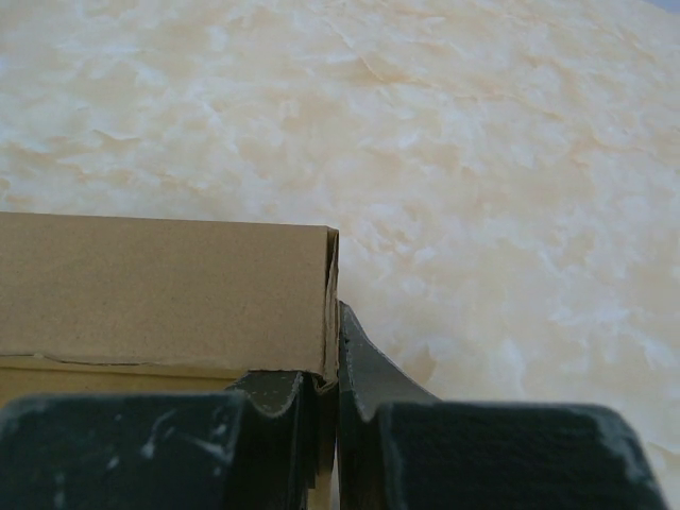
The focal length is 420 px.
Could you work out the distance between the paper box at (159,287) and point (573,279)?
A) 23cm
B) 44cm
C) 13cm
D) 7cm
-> A)
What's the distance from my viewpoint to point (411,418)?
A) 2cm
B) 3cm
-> B)
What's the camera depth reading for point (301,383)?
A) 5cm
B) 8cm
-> B)
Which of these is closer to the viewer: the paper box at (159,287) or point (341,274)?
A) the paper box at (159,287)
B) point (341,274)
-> A)
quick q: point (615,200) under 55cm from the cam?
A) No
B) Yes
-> B)
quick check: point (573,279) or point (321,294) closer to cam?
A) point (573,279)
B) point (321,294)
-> B)
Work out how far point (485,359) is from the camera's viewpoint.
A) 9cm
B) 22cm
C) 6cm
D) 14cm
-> B)
